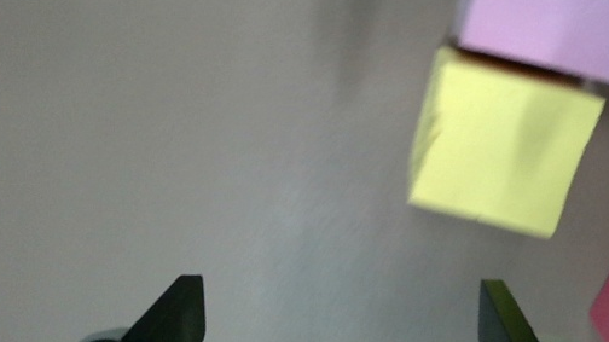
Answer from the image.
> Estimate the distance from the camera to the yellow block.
approximately 182 millimeters
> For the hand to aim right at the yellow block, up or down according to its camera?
up
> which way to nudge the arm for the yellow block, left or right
right
